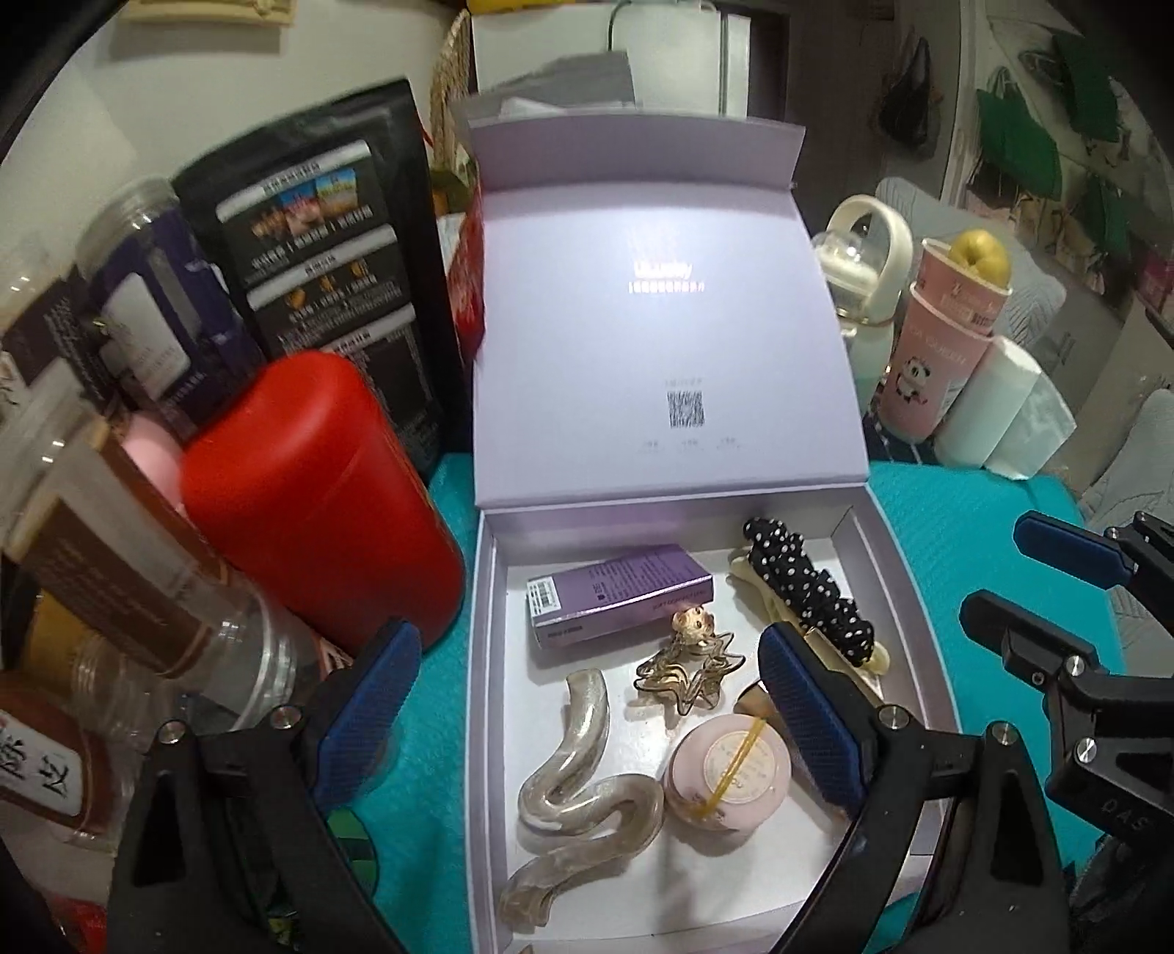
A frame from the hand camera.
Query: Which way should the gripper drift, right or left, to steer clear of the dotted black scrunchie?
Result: Left.
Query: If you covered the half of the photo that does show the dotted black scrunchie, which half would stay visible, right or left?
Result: Left.
